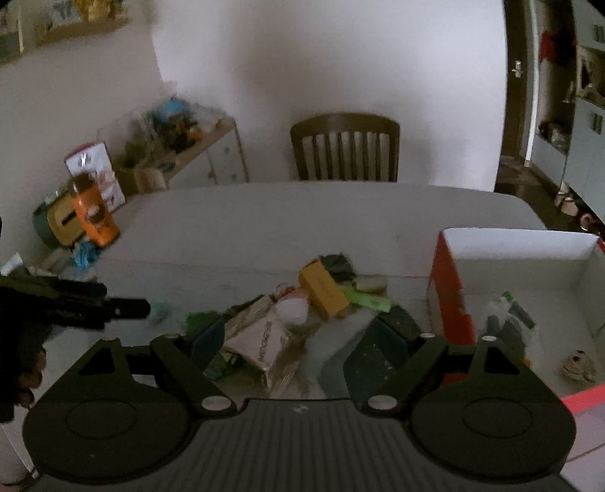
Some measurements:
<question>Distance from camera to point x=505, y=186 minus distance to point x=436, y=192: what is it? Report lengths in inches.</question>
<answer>About 53.8 inches further away.</answer>
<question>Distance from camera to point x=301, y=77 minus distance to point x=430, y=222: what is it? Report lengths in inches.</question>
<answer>About 21.4 inches further away.</answer>
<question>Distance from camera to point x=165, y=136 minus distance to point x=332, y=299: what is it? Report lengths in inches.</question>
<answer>About 27.1 inches further away.</answer>
